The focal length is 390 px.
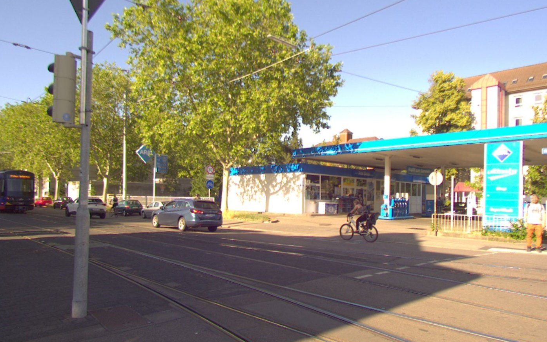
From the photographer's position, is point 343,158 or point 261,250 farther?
point 343,158

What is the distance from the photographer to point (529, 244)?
13206mm

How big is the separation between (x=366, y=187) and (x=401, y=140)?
12.7 metres

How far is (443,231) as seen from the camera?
1707 cm

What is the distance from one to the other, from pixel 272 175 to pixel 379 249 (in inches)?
801

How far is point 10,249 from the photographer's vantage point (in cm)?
1064

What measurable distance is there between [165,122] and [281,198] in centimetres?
1071

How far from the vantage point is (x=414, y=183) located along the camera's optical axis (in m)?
43.0

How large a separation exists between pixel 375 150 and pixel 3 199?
28.1 m

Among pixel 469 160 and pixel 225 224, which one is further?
pixel 469 160

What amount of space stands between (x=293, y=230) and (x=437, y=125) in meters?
52.4

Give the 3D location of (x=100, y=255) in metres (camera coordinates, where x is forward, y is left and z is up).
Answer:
(9.69, 4.34, -2.07)

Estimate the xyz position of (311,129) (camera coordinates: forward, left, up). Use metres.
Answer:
(26.46, -2.58, 2.69)

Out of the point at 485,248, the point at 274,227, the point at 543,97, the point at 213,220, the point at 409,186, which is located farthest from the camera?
the point at 543,97

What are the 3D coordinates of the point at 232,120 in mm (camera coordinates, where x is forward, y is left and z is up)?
(24707, 2546, 3052)

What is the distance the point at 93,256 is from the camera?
383 inches

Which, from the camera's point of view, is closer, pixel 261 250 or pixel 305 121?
pixel 261 250

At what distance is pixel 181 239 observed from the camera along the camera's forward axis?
13.9m

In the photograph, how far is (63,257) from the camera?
938 centimetres

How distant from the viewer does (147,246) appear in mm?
11534

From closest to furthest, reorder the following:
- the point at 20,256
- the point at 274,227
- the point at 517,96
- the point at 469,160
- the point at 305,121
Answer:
1. the point at 20,256
2. the point at 274,227
3. the point at 305,121
4. the point at 469,160
5. the point at 517,96

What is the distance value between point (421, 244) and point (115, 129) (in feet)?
135

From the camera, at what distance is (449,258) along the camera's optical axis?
10.3 metres
